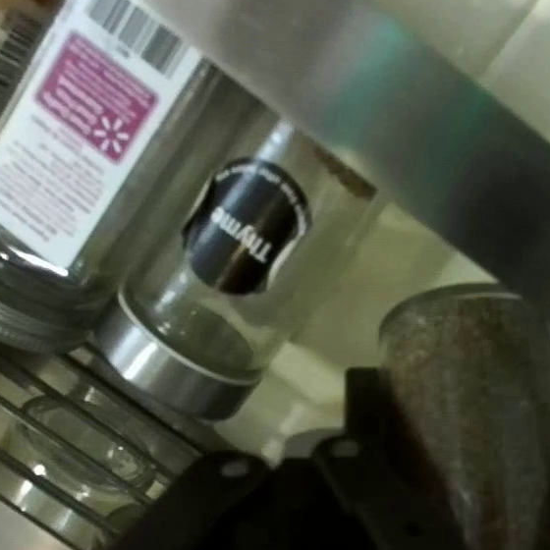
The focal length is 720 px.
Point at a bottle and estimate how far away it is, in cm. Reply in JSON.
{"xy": [220, 291], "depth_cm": 17.0}
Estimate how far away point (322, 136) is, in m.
0.128
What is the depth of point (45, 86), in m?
0.163
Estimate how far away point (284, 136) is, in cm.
16.2
